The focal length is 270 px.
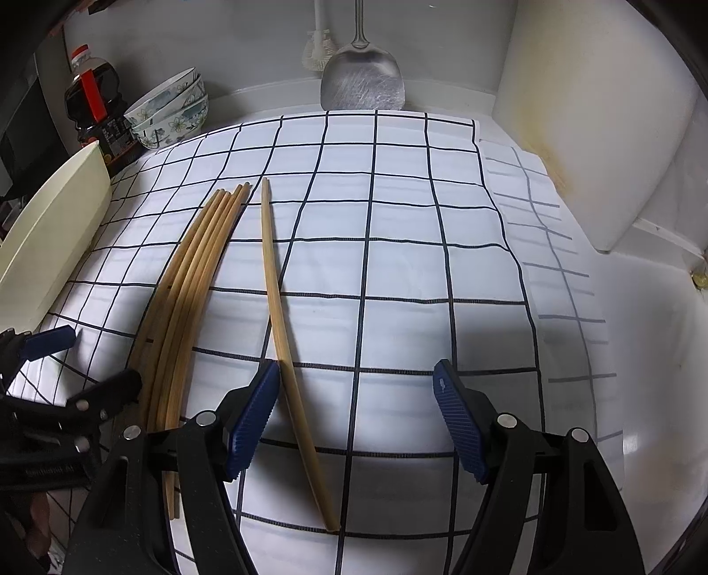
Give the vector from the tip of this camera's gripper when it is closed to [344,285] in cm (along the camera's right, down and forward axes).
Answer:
(-0.7, -4.5, 1.8)

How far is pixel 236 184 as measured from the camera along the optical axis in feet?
0.669

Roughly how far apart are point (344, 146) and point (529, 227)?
170mm

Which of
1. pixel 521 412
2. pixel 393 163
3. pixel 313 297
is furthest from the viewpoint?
pixel 393 163

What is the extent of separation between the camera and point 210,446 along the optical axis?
0.207 feet

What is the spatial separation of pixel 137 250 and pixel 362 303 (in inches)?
7.64

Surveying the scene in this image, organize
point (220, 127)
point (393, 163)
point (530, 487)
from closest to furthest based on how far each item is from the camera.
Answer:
point (530, 487) < point (393, 163) < point (220, 127)

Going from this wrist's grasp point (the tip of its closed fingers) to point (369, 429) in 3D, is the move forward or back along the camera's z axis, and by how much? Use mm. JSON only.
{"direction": "back", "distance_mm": 19}

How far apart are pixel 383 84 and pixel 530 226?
0.208 metres

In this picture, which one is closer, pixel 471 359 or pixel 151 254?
pixel 471 359

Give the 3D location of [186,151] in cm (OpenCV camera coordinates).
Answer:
(-18.8, -16.8, 22.7)

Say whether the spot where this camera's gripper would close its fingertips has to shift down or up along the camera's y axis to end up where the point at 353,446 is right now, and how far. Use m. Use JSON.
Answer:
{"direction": "down", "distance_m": 0.026}

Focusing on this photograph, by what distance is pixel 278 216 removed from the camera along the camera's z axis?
0.179 meters

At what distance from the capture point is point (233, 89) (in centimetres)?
28.2

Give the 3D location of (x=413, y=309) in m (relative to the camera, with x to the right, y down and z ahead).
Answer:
(0.030, 0.004, 0.139)

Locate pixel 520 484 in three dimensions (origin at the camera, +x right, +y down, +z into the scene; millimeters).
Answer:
(41, 45, 47)

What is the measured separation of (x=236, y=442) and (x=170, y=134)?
0.362 metres

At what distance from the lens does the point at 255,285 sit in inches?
5.91

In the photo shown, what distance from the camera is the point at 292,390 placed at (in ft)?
0.382

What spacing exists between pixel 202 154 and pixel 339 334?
0.247m

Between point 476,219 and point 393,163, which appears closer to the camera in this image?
point 476,219

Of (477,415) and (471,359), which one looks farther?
(471,359)

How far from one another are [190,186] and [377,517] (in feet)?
0.949

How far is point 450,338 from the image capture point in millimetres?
129

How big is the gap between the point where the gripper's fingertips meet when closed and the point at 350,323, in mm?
27

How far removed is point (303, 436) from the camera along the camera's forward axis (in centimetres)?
10.6

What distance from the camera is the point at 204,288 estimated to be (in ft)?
0.479
